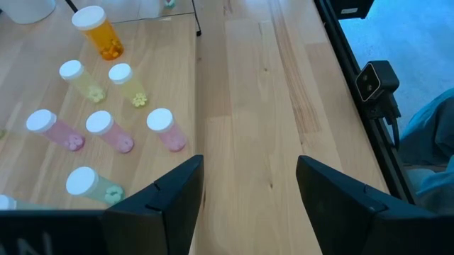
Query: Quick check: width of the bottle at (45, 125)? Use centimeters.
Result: 2.6 centimeters
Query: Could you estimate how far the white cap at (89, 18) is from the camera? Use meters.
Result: 0.322 meters
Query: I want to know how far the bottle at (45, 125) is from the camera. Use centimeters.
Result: 24.4 centimeters
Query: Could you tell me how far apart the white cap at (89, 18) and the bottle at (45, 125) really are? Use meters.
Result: 0.172 meters
